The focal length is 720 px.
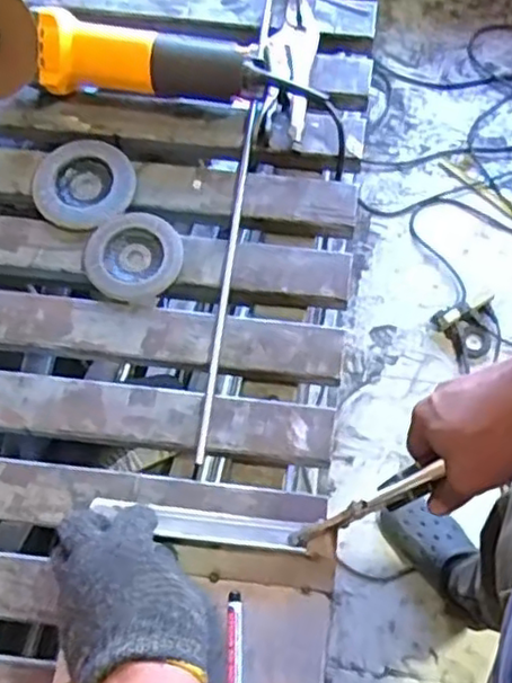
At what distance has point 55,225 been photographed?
679mm

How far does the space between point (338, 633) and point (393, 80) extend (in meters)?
1.298

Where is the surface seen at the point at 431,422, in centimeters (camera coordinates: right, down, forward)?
(12.8, 5.9, 51.1)

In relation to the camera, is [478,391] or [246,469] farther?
[246,469]

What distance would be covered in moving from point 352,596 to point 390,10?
57.04 inches

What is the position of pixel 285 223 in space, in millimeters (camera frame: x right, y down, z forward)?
(29, -110, 685)

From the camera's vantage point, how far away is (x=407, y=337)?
1.545 meters

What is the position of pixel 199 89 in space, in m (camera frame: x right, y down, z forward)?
(-0.053, -0.237, 0.702)

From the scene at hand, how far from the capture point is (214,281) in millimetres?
662

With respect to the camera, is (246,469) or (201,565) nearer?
(201,565)

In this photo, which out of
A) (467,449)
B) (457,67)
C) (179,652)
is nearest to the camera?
(179,652)

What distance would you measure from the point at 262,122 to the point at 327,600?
17.84 inches

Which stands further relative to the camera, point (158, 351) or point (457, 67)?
point (457, 67)

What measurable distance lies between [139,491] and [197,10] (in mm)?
508

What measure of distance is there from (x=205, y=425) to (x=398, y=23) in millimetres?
1583

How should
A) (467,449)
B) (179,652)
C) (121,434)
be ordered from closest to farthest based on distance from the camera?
(179,652)
(467,449)
(121,434)

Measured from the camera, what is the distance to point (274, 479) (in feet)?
2.006

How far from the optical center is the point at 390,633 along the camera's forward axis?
1.316m

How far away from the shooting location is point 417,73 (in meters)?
1.805

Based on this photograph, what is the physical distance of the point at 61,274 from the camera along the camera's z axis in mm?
672

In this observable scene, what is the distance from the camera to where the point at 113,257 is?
2.169 ft

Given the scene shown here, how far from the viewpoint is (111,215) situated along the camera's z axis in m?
0.676

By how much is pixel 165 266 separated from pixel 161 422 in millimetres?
146
